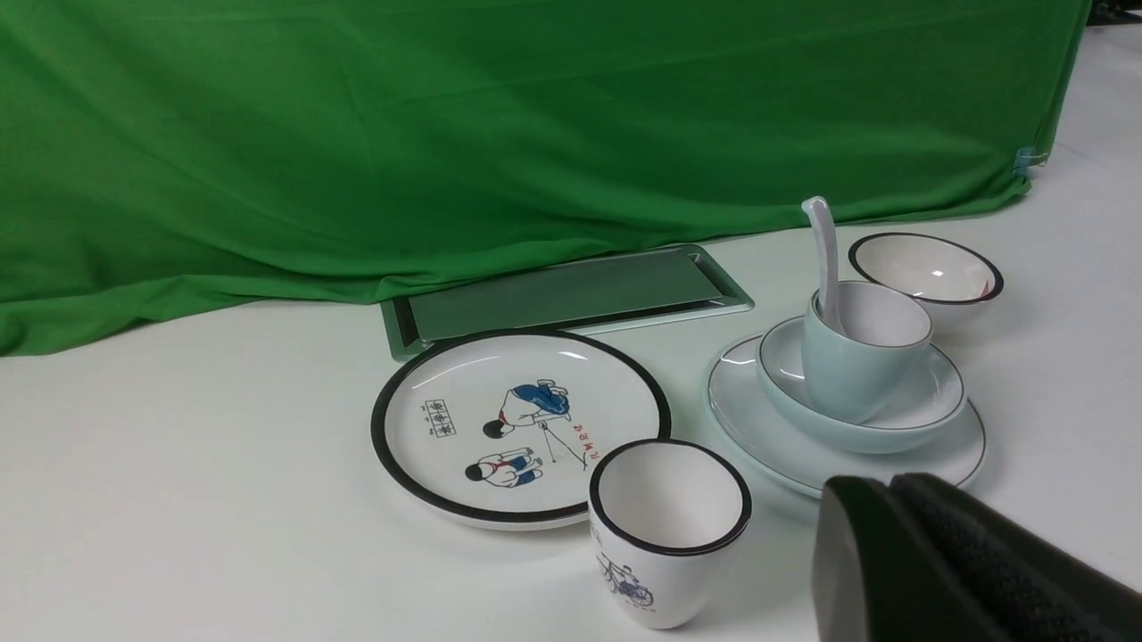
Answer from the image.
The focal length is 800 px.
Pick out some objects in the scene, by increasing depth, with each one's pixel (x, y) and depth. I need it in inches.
1. white cup with black rim: [668, 518], 16.9 in
2. light blue spoon: [816, 208], 19.5 in
3. light blue cup: [850, 377], 19.5 in
4. light blue bowl: [932, 394], 20.2 in
5. white plate with black rim: [504, 430], 20.7 in
6. white plate with black rim: [736, 401], 21.5 in
7. green cloth: [161, 160], 23.1 in
8. white bowl with black rim: [952, 281], 25.3 in
9. metal tray: [671, 283], 27.3 in

